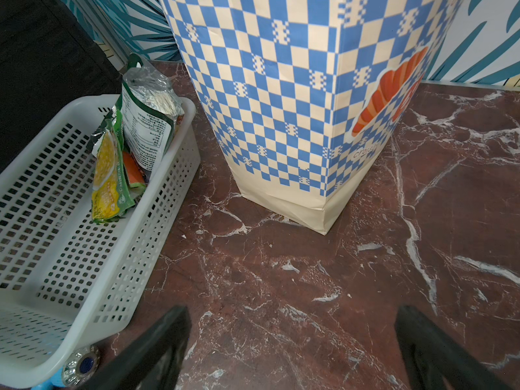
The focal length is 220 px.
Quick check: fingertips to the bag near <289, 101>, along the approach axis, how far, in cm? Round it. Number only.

11

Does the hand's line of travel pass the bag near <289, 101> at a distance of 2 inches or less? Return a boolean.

false

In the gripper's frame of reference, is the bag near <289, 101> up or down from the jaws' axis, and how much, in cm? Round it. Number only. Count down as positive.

-7

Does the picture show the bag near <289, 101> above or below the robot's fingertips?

above

